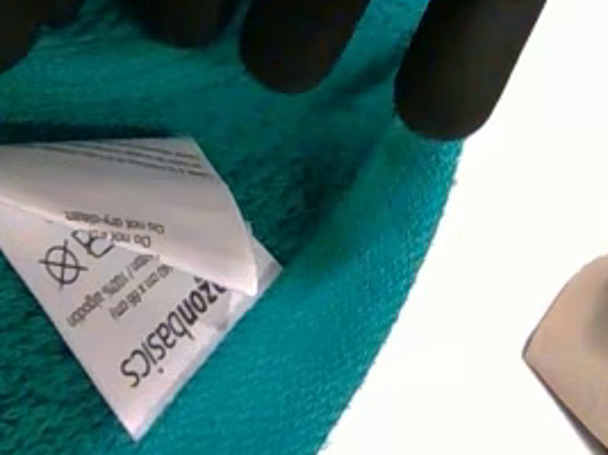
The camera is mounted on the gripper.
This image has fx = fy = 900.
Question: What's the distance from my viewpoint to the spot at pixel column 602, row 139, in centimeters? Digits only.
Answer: 34.0

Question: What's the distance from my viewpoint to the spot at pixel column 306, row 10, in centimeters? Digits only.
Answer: 12.9

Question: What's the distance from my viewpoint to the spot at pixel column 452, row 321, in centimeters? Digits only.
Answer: 19.6

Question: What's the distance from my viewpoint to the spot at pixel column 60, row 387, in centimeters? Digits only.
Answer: 11.2

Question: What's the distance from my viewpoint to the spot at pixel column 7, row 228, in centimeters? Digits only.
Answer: 11.5

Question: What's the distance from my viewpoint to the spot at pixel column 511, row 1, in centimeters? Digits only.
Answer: 12.4

